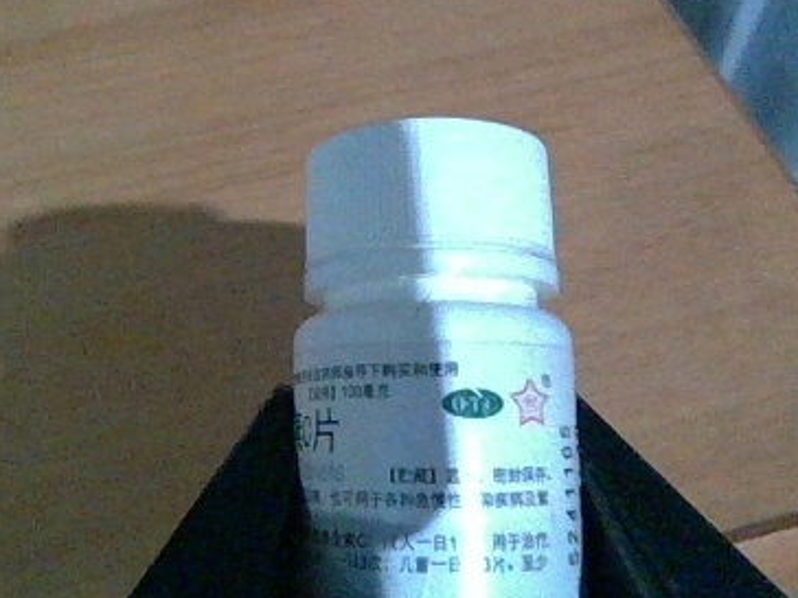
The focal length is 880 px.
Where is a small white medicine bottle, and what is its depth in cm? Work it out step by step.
Location: (430, 362)
Endpoints: (297, 429), (575, 429)
Span in the image = 575 − 297 = 278 px
Actual span ≈ 2.7 cm
Depth = focal length × actual span ÷ span in the image = 880 × 2.7 ÷ 278 = 8.5 cm
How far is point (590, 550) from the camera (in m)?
0.083
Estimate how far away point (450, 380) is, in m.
0.079
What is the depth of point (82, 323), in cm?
18.8
